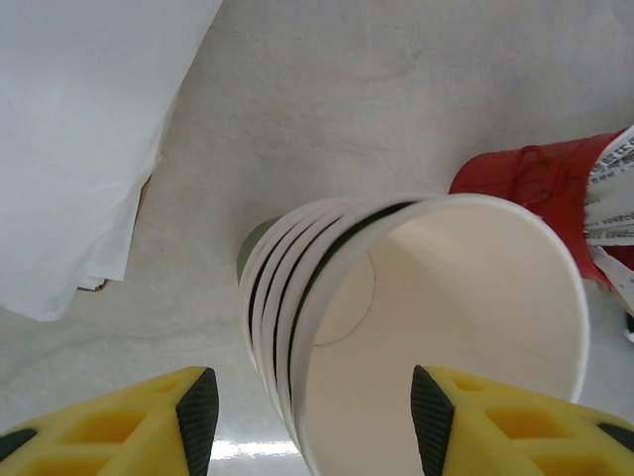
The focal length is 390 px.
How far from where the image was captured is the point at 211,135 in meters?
0.254

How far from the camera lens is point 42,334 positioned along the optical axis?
0.233m

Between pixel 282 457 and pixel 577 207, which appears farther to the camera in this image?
pixel 282 457

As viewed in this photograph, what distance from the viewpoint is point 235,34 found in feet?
0.831

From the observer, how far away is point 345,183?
28.6 cm

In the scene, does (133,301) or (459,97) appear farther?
(459,97)

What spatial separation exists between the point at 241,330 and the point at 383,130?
17.9cm

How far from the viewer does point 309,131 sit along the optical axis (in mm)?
274

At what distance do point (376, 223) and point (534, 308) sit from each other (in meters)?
0.076

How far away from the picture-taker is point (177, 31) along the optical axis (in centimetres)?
18.5

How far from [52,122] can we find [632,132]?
0.940ft

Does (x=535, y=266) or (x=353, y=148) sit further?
(x=353, y=148)

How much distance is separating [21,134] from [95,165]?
0.031 meters

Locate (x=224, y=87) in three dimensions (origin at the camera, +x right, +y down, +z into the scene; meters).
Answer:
(-0.057, -0.099, 0.254)

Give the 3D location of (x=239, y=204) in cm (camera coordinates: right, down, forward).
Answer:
(-4.9, -2.3, 26.4)

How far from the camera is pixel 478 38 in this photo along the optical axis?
12.25 inches

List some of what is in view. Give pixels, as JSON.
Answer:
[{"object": "olive-green cup", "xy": [251, 244]}]

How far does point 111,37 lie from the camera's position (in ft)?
0.579
